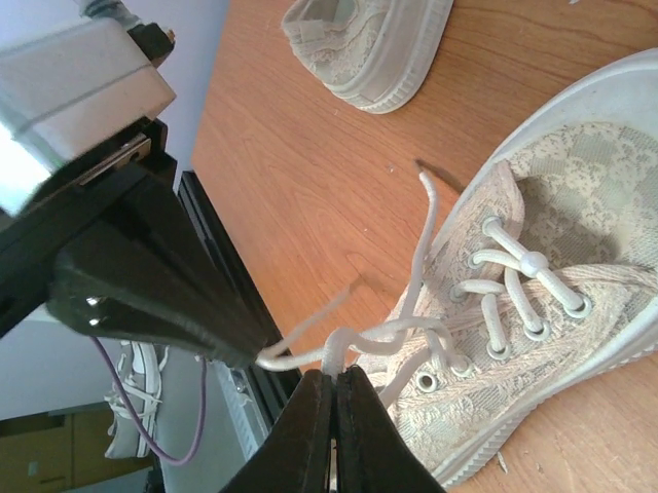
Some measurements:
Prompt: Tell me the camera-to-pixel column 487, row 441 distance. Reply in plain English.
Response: Its depth is about 7.3 inches.

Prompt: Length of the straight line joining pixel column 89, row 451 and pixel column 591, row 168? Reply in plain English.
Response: Just about 147.9 inches.

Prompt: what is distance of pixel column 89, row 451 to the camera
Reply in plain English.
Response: About 117.6 inches.

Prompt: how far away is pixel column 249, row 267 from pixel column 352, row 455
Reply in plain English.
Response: roughly 16.7 inches

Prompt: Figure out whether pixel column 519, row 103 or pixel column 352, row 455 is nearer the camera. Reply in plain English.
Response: That would be pixel column 352, row 455.

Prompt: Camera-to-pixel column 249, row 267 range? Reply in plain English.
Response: Depth: 18.7 inches.

